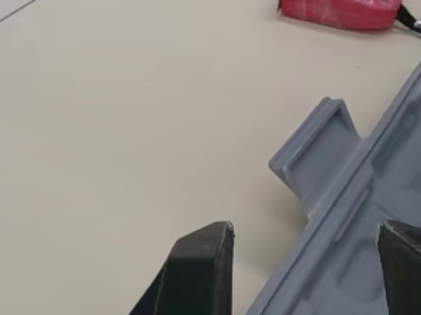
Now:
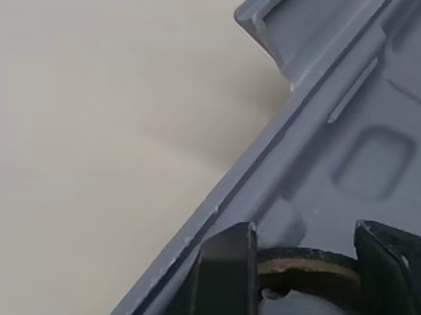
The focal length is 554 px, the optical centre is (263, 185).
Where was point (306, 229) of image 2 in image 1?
out of view
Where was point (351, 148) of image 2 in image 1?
[350, 257]
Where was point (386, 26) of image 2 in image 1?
[374, 160]
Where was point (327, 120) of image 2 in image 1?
[334, 239]
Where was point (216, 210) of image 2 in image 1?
[261, 311]
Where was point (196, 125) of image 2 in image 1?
hidden
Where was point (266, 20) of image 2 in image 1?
[292, 168]
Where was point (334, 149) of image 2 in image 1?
[338, 259]
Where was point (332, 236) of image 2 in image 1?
out of view
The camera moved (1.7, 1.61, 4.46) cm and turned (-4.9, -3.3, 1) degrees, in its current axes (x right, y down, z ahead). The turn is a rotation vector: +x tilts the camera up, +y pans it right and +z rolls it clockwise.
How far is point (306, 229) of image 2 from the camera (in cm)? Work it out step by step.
Same point in image 1: out of view, so can't triangulate
Depth by eye ≈ 11.4 cm
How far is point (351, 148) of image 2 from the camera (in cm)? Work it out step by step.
Same point in image 1: (350, 257)
Lens distortion: small
Corrected for the turn = (350, 257) rotated by (4.9, 3.3, -1) degrees = (383, 208)
Disparity in y = 208 − 148 = 60 px
Pixels from centre = 208 − 185 = 23 px
Depth = (focal length × move down − pixels from centre × move ahead) / disparity = (554 × 1.61 − 23 × 4.46) / 60 = (891.94 − 102.58) / 60 = 789.36 / 60 = 13.2 cm
